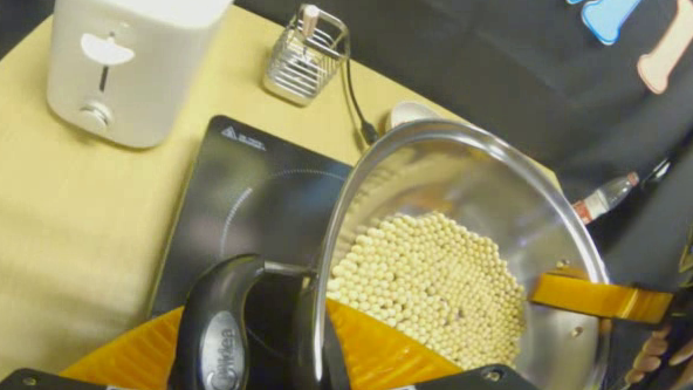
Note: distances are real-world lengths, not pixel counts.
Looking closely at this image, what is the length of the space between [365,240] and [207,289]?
13.0cm

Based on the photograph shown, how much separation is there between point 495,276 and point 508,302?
29 millimetres

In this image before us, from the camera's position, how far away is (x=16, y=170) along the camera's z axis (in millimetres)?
185

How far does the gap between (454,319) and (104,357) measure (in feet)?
0.681

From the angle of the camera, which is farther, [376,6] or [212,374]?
[376,6]

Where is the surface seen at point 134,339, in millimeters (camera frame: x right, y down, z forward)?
(-64, 58, 101)

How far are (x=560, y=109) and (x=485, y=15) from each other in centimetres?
32.5

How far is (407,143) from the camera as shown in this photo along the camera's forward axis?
212 millimetres

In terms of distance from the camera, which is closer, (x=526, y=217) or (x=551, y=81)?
(x=526, y=217)

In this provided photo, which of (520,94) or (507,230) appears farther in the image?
(520,94)

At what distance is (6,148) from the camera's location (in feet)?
0.605

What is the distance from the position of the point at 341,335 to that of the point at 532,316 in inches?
8.96

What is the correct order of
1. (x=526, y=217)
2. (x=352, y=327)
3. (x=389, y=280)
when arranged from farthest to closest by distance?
1. (x=526, y=217)
2. (x=389, y=280)
3. (x=352, y=327)

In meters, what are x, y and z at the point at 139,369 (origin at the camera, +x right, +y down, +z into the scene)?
(-0.053, 0.061, 0.085)

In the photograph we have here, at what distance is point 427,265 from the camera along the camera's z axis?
0.243m

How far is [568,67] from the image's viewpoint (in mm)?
581

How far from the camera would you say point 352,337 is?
0.390 ft

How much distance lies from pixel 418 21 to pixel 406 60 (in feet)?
0.259

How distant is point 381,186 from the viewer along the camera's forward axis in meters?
0.220

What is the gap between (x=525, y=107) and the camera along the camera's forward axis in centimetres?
66.3

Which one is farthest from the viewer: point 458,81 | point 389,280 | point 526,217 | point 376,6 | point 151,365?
point 458,81

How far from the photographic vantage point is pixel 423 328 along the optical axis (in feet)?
0.707

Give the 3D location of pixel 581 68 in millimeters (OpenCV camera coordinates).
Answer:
(472, -234, 583)
